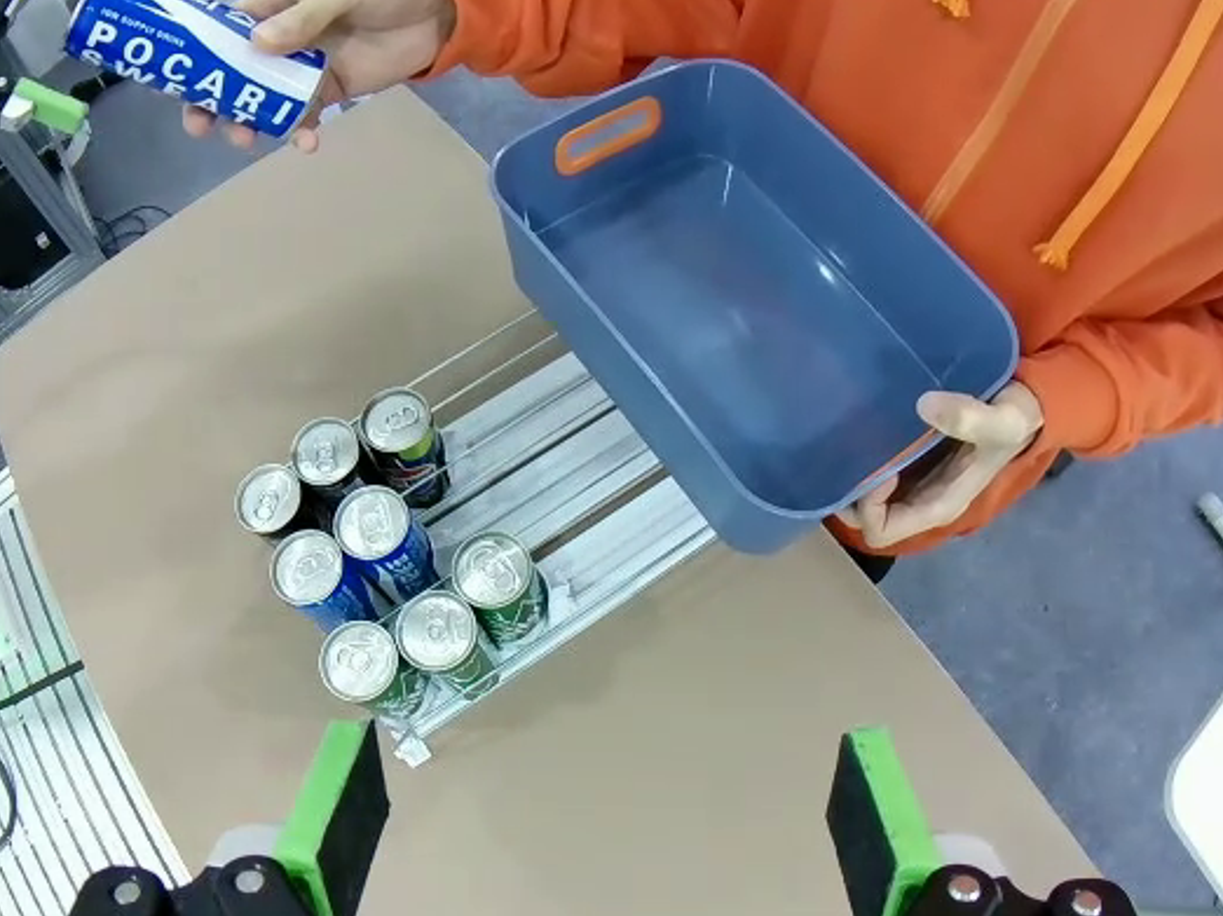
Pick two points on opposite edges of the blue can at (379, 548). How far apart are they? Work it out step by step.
Actual span ≈ 4.8 cm
Edge pixels: (359, 564), (417, 520)
Span in pixels = √((417 - 359)² + (564 - 520)²) = 73 px
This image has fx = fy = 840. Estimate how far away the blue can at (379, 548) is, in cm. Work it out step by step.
Depth = focal length · actual span / span in pixels = 840 · 4.8 / 73 = 55.2 cm
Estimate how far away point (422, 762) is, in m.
0.625
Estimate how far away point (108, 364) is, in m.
0.763
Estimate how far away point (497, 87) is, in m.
2.033
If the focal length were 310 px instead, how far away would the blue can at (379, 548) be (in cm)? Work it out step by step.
Depth = focal length · actual span / span in pixels = 310 · 4.8 / 73 = 20.4 cm
